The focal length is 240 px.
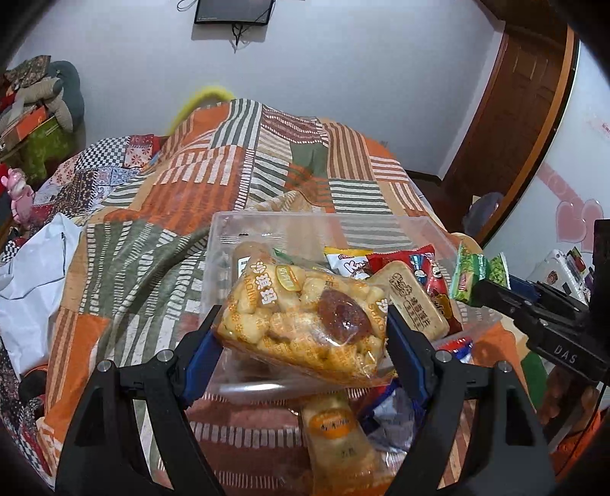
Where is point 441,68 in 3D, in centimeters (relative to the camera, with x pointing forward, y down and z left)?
(117.4, -136.4, -104.0)

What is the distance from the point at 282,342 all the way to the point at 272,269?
3.4cm

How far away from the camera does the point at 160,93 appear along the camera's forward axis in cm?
92.5

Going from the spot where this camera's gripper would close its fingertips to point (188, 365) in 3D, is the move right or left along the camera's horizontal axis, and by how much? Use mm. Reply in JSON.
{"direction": "left", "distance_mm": 42}

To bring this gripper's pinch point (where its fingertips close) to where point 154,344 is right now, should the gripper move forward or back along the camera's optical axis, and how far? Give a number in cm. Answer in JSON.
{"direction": "forward", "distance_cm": 3.3}

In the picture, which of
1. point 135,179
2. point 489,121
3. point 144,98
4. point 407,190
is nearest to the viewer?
point 135,179

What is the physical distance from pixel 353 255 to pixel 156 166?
46.5cm

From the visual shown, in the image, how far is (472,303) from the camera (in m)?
0.148

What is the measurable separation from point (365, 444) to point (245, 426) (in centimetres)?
9.3

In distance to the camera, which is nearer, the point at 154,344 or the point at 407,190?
the point at 154,344

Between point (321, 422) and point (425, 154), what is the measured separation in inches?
88.37

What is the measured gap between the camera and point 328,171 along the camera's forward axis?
551 millimetres

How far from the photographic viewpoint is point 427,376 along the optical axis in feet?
0.207

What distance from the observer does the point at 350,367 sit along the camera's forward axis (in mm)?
83

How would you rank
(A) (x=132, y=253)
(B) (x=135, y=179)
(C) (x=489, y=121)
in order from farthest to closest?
(C) (x=489, y=121), (B) (x=135, y=179), (A) (x=132, y=253)

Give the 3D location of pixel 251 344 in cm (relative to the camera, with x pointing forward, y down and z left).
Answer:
(8.8, 4.0, 2.2)

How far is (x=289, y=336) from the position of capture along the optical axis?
0.088 metres

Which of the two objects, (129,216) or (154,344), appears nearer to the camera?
(154,344)

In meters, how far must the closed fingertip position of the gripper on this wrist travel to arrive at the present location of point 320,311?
0.037

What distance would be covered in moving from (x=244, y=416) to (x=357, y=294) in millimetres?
138

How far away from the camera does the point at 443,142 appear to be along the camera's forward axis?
5.765 feet

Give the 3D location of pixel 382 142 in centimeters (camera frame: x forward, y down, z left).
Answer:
(164.4, -81.6, -60.3)

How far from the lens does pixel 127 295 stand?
173 millimetres

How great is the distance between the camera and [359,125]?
148.9cm

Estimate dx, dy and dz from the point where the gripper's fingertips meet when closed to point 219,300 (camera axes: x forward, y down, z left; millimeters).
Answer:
(19, 2, 58)

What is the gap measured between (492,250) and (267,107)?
136.2 cm

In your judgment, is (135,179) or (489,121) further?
(489,121)
